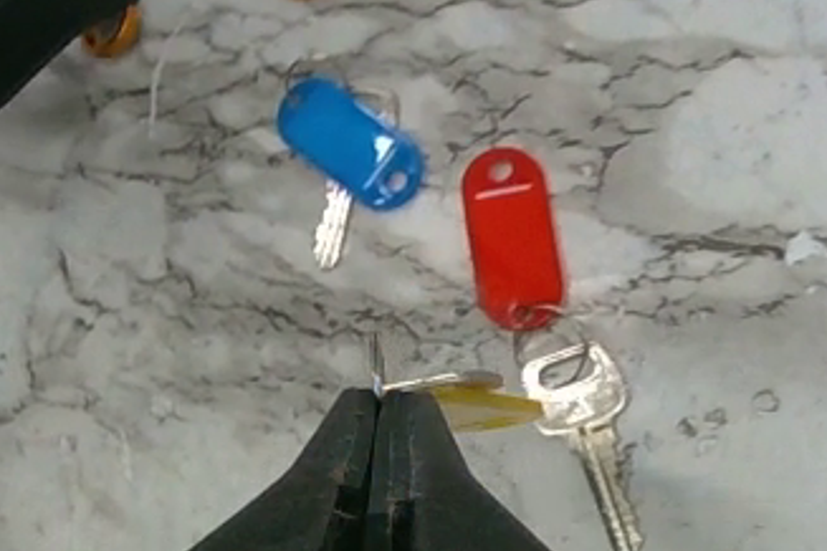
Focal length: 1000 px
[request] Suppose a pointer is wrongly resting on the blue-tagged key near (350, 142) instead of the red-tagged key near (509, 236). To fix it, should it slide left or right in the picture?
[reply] right
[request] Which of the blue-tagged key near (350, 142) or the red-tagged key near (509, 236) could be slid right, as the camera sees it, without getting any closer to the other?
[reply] the red-tagged key
